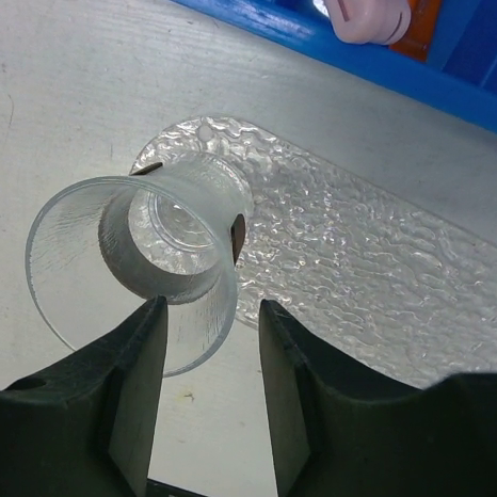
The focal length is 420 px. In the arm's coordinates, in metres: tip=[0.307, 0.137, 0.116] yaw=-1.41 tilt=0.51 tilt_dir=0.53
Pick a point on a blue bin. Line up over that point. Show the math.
Blue bin: at (493, 69)
Where the gripper would land: (251, 215)
Gap right in the picture ≈ 0.092 m
Gap up in the picture ≈ 0.079 m
Picture right, in the arm's axes = (cos(yaw), sin(yaw)) = (cos(-1.41), sin(-1.41)) = (0.160, -0.987)
Picture up, in the arm's axes = (-sin(yaw), cos(yaw)) = (0.987, 0.160)
Move = gap right × picture right + gap up × picture up = 0.092 × (0.160, -0.987) + 0.079 × (0.987, 0.160) = (0.093, -0.078) m
Goal = tip + move = (0.307, 0.137) + (0.093, -0.078) = (0.400, 0.059) m
Distance to move = √(0.093² + (-0.078)²) = 0.121 m
Lined up already (within 0.02 m)? 0.121 ≥ 0.02, so no
